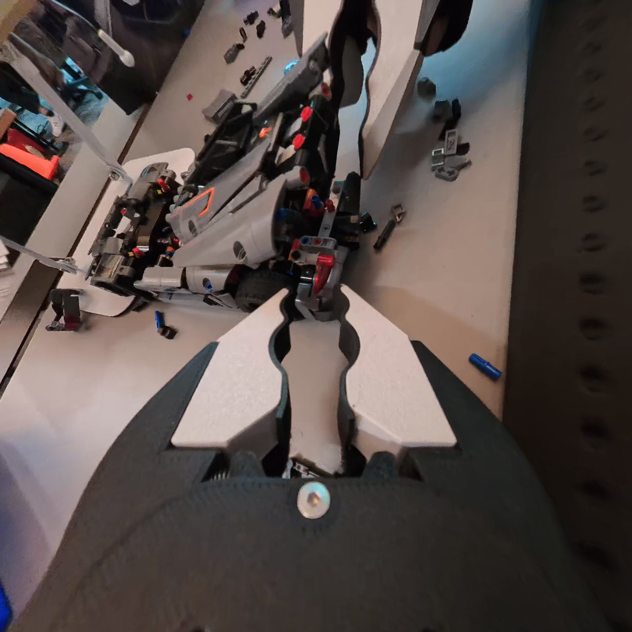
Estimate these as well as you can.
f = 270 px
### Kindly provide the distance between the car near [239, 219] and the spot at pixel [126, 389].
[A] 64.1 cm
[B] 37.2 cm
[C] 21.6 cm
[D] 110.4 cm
C

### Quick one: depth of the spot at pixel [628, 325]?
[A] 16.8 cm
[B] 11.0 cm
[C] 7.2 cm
B

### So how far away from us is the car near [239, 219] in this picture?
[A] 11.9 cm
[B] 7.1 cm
A

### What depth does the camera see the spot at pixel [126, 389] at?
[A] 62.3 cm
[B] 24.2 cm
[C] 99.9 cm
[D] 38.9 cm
B

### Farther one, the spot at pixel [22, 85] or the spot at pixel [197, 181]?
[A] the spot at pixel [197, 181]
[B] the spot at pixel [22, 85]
B

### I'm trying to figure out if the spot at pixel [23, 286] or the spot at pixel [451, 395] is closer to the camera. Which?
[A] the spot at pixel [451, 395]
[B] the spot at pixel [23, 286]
A

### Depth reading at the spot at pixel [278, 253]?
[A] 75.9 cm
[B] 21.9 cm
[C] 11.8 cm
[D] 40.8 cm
C

